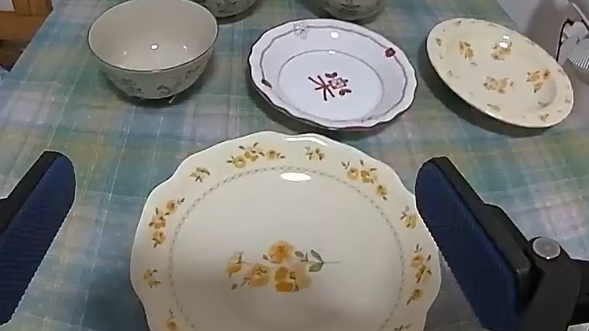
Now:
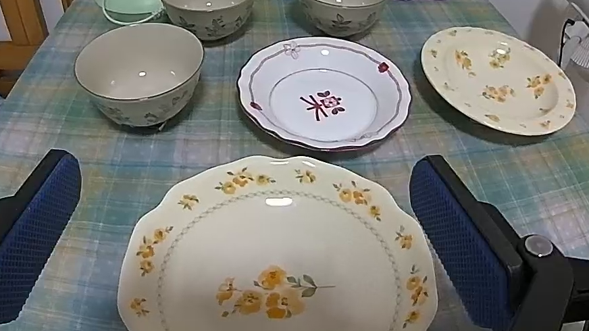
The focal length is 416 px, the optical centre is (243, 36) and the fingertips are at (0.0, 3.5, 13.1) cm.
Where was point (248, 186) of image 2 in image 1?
[259, 160]
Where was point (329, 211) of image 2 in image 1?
[337, 188]
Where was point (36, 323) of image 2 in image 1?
[43, 294]
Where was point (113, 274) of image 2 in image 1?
[122, 245]
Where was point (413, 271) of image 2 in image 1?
[417, 249]
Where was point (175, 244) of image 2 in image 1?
[186, 215]
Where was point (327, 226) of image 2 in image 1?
[335, 203]
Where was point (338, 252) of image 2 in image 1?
[345, 228]
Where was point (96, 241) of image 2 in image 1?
[105, 211]
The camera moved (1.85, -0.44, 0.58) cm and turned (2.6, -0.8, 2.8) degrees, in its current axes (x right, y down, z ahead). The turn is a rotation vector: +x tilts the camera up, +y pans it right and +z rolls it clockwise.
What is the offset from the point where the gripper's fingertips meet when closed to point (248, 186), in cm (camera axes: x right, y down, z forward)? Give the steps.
In image 1: (259, 160)
Lens distortion: small
With the camera's turn undone = (259, 160) rotated by (-2.6, 0.8, -2.8) degrees = (272, 180)
Parallax in x = 272 − 248 = 24 px
Pixels from centre = 272 − 243 = 29 px
Depth = (focal length × move right − pixels from centre × move ahead) / parallax = (416 × 1.85 − 29 × 0.58) / 24 = (769.6 − 16.82) / 24 = 752.78 / 24 = 31.4 cm
Right of the camera ≈ 0.4 cm
Down from the camera ≈ 11.8 cm
From the fingertips = (right, down, depth) − fingertips = (0.4, 11.8, 31.4) − (0.0, 3.5, 13.1) = (0.4, 8.3, 18.3) cm
Would the fingertips close on that exact spot? no
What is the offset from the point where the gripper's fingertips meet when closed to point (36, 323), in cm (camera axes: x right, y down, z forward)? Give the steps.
In image 1: (43, 294)
Lens distortion: too large to triangulate
Depth ≈ 22.2 cm
Right of the camera ≈ -15.2 cm
Down from the camera ≈ 21.1 cm
From the fingertips = (right, down, depth) − fingertips = (-15.2, 21.1, 22.2) − (0.0, 3.5, 13.1) = (-15.2, 17.6, 9.1) cm
Would the fingertips close on that exact spot? no
